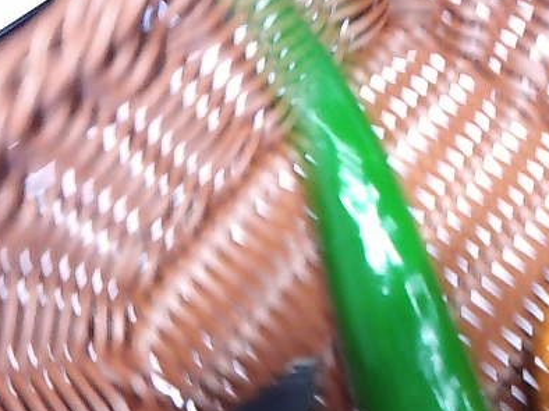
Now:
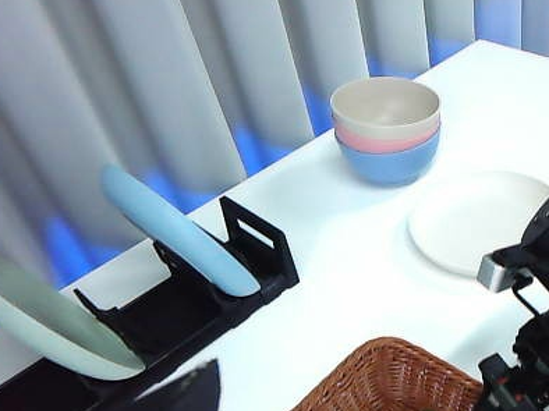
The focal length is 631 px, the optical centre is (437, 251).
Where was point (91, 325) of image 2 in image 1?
out of view
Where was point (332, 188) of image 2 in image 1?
out of view
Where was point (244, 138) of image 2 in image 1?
out of view
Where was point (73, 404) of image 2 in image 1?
out of view
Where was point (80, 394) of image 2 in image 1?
out of view
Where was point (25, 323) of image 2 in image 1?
out of view
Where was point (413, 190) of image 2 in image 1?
out of view
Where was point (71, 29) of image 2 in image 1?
out of view
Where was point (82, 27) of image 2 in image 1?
out of view
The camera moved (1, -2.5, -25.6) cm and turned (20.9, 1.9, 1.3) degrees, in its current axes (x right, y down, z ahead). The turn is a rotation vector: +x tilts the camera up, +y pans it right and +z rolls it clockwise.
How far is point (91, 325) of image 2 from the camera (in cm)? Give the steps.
In image 1: out of view, so can't triangulate
Estimated depth ≈ 66.3 cm
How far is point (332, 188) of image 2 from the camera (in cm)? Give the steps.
In image 1: out of view, so can't triangulate
Estimated depth ≈ 91.2 cm
